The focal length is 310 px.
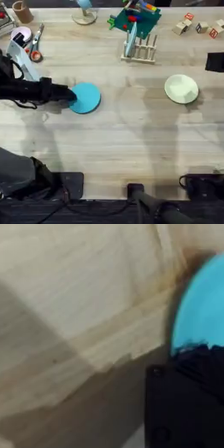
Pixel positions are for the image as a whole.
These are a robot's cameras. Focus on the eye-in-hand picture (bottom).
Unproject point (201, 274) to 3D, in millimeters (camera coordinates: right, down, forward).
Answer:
(55, -38, 188)

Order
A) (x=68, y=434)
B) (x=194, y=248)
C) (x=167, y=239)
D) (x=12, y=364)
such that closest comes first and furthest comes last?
(x=12, y=364) < (x=68, y=434) < (x=167, y=239) < (x=194, y=248)

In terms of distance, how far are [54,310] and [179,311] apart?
0.08 m

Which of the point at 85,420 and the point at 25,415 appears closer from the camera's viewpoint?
the point at 25,415

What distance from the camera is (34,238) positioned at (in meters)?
0.12

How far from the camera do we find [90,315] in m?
0.15

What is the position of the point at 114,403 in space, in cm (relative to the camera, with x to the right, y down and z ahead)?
(0.1, 3.6, 16.6)

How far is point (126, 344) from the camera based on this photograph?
167mm

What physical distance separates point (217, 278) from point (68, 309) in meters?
0.11

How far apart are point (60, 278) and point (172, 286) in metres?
0.08

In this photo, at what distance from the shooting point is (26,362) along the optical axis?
0.421ft

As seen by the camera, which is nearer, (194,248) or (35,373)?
(35,373)

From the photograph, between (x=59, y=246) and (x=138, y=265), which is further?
(x=138, y=265)

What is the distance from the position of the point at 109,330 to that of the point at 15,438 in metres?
0.06

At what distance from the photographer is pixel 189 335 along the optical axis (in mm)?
195

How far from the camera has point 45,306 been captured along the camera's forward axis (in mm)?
131

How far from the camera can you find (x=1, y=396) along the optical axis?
123mm

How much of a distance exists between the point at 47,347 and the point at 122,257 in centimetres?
5.9

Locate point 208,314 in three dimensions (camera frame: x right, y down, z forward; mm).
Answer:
(64, -14, 203)

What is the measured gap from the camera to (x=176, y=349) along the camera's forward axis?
188 mm

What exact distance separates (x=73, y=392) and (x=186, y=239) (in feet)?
0.38

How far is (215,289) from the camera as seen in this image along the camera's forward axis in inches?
7.93

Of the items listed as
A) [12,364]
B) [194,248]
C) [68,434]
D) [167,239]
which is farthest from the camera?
[194,248]
